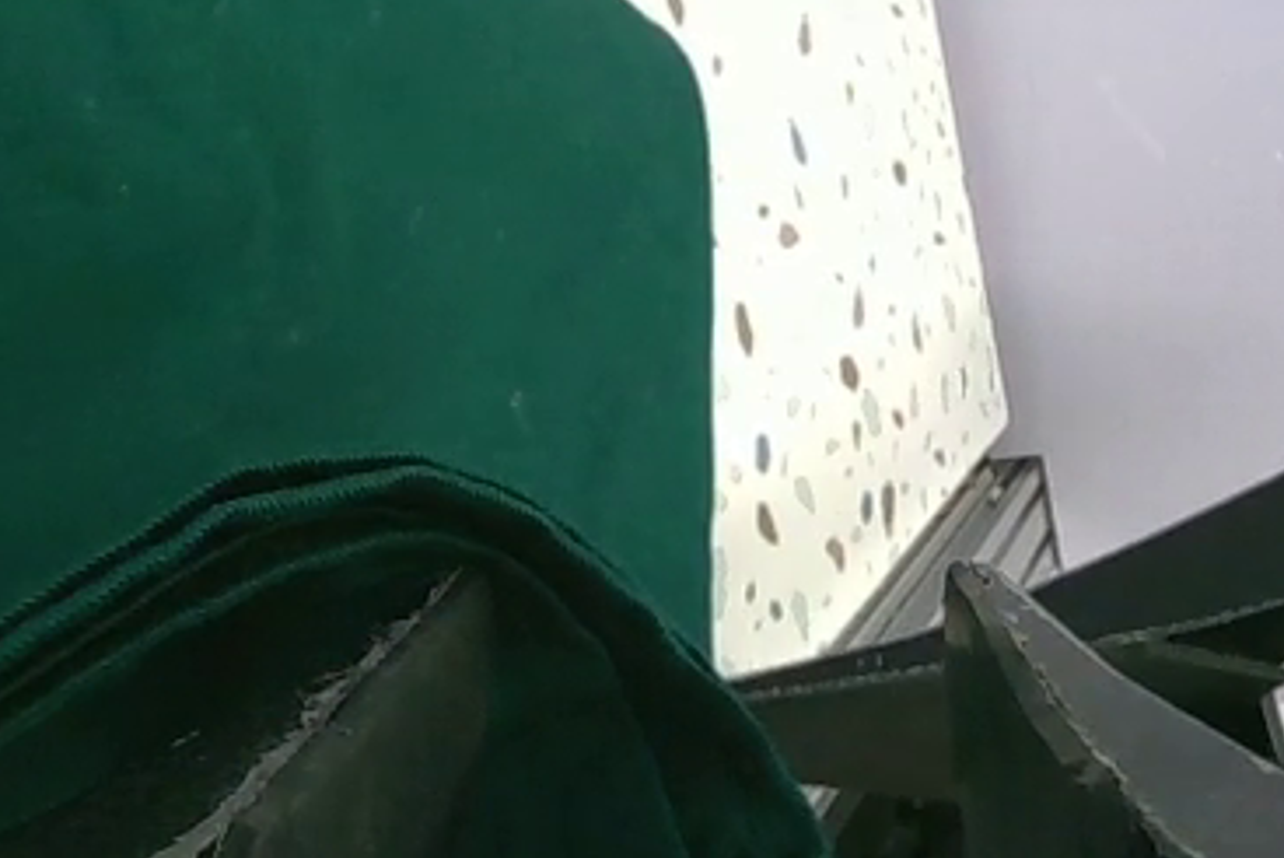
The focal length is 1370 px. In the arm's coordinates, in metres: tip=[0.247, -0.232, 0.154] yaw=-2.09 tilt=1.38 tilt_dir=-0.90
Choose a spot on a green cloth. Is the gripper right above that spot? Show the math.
Green cloth: at (169, 187)
Spot straight below the gripper: (648, 588)
Gap right in the image ≈ -0.007 m
Gap up in the image ≈ 0.062 m
Image right, in the arm's axes = (cos(yaw), sin(yaw)) = (cos(-2.09), sin(-2.09)) = (-0.496, -0.868)
Image up, in the arm's axes = (-sin(yaw), cos(yaw)) = (0.868, -0.496)
Move = gap right × image right + gap up × image up = -0.007 × (-0.496, -0.868) + 0.062 × (0.868, -0.496) = (0.057, -0.025) m
Target = tip + move = (0.247, -0.232) + (0.057, -0.025) = (0.304, -0.257) m
Distance to move = √(0.057² + (-0.025)²) = 0.062 m
Lined up (within 0.02 m)? 0.062 ≥ 0.02, so no
